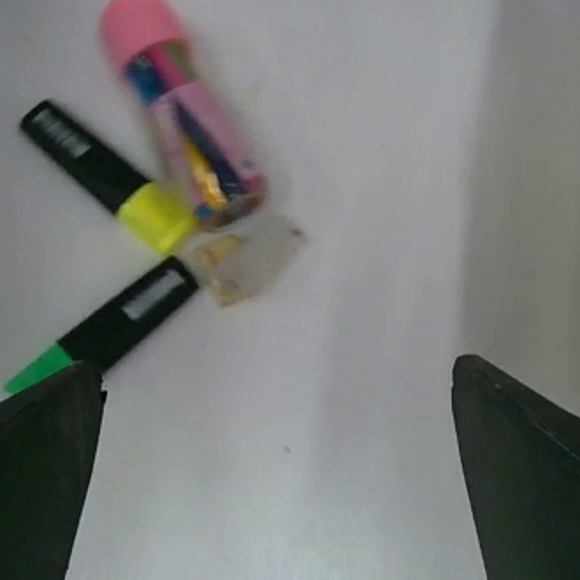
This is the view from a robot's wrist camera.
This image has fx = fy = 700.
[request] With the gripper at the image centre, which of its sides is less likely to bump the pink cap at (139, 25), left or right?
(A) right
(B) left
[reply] A
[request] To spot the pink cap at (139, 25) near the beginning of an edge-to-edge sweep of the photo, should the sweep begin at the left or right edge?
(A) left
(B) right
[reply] A
